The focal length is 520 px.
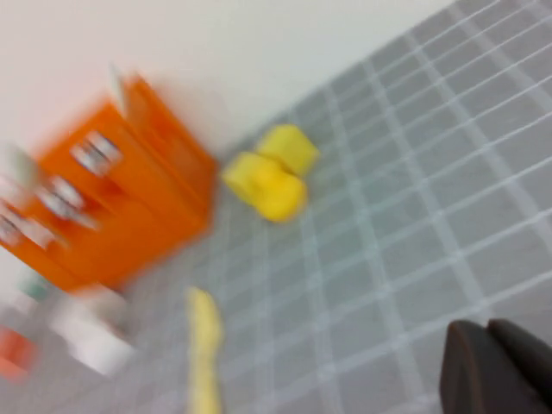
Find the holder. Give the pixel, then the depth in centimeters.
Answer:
(121, 198), 52.6 centimeters

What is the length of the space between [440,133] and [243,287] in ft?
0.67

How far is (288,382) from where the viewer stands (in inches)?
13.52

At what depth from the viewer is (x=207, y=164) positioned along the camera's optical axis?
2.042 feet

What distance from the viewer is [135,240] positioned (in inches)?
21.79

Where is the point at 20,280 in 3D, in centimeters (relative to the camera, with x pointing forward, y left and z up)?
(81.2, 39.1, -9.6)

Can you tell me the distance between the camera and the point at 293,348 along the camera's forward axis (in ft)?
1.18

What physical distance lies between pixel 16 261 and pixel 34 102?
0.996 ft

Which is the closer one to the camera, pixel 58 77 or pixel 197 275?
pixel 197 275

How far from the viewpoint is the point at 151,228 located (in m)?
0.54

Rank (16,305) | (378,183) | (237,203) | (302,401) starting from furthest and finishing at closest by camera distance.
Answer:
(16,305) > (237,203) > (378,183) > (302,401)

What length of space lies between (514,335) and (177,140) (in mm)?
519

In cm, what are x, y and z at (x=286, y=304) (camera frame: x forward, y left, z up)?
(39.6, -0.9, -6.5)

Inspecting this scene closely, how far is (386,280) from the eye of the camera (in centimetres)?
34.9

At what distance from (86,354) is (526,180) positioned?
390 millimetres

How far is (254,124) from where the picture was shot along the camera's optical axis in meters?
0.65

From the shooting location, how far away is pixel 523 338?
0.343ft
